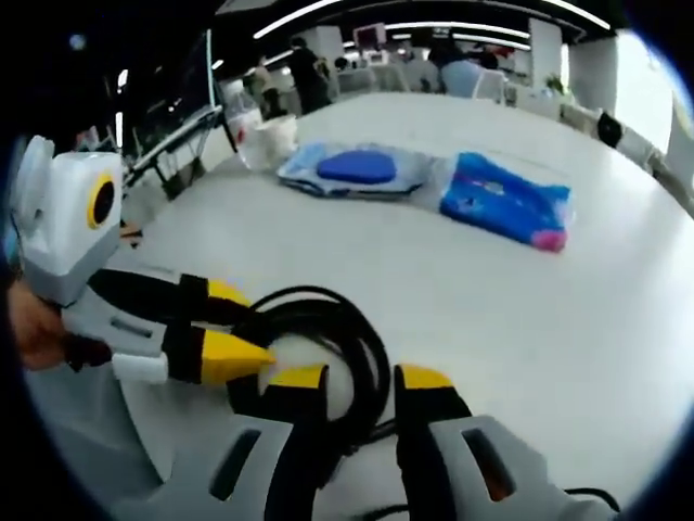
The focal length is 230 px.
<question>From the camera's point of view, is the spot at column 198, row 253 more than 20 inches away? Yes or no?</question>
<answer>no</answer>
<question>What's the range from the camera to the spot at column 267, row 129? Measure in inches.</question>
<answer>approx. 10.8 inches</answer>
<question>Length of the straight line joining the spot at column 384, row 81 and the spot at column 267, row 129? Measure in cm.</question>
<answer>approx. 229.5 centimeters</answer>
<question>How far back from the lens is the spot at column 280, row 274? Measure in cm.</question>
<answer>approx. 18.9 centimeters</answer>
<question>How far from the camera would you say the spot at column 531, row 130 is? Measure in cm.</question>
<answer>approx. 37.8 centimeters</answer>
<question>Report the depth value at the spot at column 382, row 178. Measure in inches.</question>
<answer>approx. 9.7 inches</answer>
